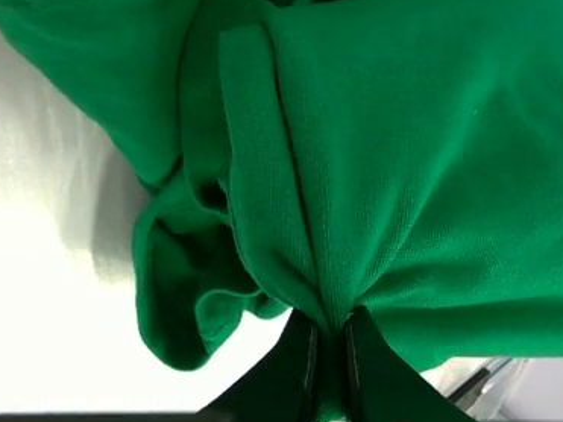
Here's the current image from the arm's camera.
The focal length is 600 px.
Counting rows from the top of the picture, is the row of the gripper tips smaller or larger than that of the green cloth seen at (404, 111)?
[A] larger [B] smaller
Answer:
[A]
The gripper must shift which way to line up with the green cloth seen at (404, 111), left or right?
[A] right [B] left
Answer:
[A]
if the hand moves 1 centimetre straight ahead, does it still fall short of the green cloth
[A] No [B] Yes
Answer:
[B]
